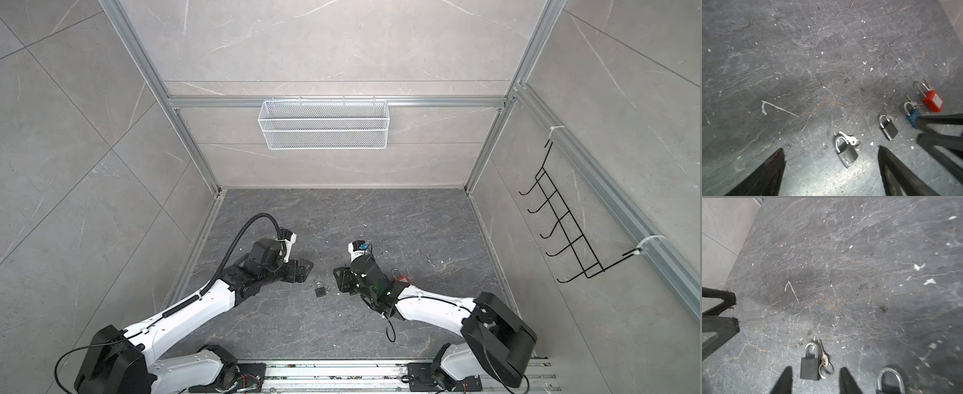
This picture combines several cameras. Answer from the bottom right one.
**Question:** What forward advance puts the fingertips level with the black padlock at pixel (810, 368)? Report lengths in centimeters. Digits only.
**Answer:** 7.3

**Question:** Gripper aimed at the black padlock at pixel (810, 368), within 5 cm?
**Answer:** Nope.

